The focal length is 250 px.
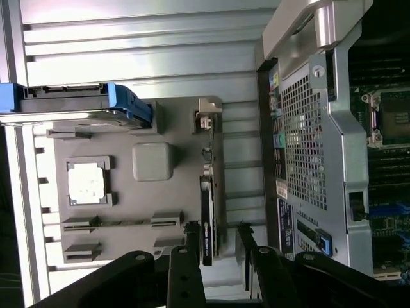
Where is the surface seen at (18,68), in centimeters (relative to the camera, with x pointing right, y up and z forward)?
(-24.3, 11.6, 32.6)

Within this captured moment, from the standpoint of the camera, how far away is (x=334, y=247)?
187mm

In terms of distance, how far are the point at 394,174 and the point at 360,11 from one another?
238mm

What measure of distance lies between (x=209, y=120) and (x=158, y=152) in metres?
0.08

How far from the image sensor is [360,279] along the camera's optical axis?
0.278ft

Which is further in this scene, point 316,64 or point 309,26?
point 309,26

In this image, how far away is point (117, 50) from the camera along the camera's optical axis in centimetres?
32.7

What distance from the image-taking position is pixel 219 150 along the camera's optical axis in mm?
330

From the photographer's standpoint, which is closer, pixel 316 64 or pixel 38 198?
pixel 316 64

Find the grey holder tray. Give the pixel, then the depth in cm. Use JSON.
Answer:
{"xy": [174, 129], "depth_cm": 32.6}

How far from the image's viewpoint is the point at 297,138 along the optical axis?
0.24 metres

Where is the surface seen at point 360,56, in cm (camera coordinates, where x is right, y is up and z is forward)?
(19.5, 12.5, 31.1)

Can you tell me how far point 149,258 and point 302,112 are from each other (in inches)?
7.37

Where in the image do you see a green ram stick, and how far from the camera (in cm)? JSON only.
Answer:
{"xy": [121, 223], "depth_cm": 31.4}

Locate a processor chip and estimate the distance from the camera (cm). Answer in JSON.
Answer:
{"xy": [86, 183], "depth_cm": 30.9}

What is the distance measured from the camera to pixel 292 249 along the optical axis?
0.32 meters

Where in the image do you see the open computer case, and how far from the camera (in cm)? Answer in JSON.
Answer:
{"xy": [308, 129], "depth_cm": 22.1}

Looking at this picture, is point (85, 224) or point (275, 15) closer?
point (275, 15)

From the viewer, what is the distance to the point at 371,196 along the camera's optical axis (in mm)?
320

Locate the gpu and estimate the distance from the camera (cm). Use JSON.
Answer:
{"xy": [206, 215], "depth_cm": 25.5}

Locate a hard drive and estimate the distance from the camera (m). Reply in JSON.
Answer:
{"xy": [70, 105], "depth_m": 0.174}

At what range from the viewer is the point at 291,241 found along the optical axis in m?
0.32

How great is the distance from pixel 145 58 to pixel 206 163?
0.17 meters
